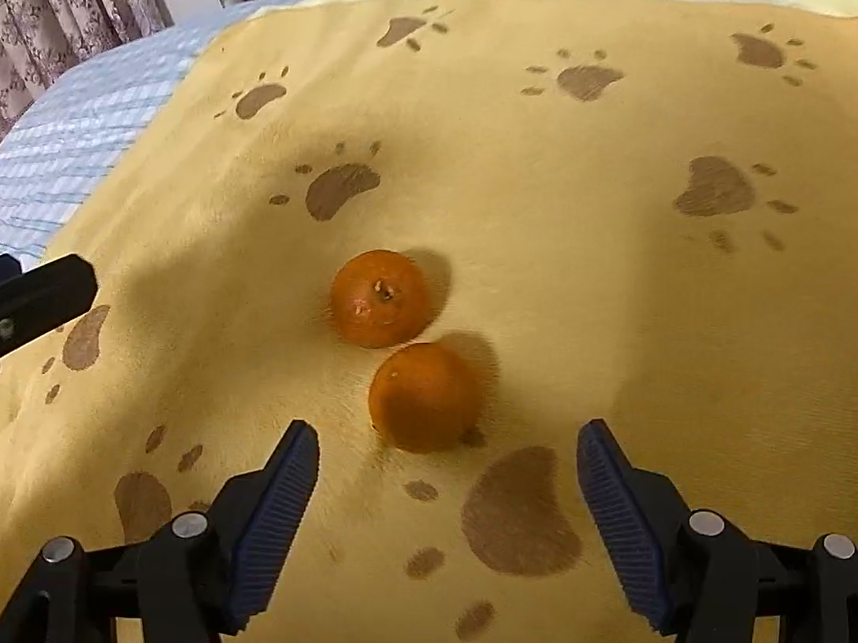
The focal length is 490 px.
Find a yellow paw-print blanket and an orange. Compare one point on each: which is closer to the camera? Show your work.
Yellow paw-print blanket: at (730, 232), depth: about 17.6 cm
Orange: at (424, 396), depth: about 15.0 cm
Comparison: 15.0 < 17.6
Closer to the camera: orange
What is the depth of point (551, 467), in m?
0.148
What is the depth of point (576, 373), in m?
0.163
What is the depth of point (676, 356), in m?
0.156
